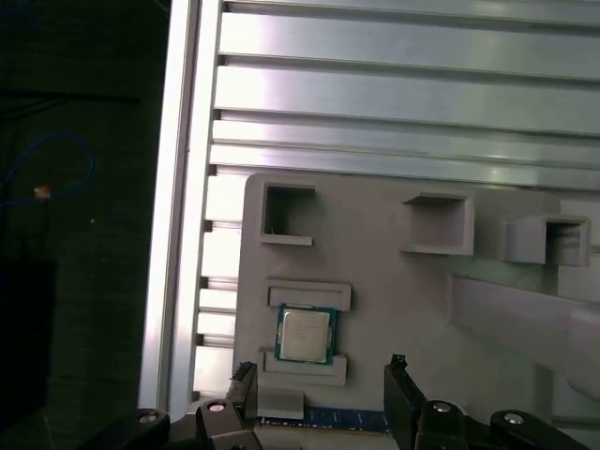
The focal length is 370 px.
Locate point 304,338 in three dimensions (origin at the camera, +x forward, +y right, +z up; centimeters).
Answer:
(23.8, 0.4, -7.0)

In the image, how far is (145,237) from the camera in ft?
3.681

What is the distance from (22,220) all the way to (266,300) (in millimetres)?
1213

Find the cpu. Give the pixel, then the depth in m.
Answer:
(304,334), 0.238 m

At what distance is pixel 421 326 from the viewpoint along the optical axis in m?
0.252

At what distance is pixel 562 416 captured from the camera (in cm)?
25.6

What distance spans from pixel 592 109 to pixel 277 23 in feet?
0.770

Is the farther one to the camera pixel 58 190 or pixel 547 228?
pixel 58 190

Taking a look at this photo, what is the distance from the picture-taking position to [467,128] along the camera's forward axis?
0.868 ft

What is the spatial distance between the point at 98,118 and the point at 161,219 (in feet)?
3.515

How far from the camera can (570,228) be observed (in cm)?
22.3

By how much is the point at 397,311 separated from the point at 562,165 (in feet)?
0.519

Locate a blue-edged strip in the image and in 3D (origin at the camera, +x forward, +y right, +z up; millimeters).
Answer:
[347, 419], at (237, 31, -121)

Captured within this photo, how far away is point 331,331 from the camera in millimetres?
241

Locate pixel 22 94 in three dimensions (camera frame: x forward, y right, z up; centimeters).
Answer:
(99.3, -74.6, 36.8)

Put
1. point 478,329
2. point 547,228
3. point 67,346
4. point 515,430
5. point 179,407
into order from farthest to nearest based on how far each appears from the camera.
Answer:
point 67,346 → point 179,407 → point 547,228 → point 478,329 → point 515,430

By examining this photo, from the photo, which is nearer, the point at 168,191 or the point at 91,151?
the point at 168,191

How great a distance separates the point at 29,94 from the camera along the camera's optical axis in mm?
997

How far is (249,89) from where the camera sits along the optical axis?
0.266 meters
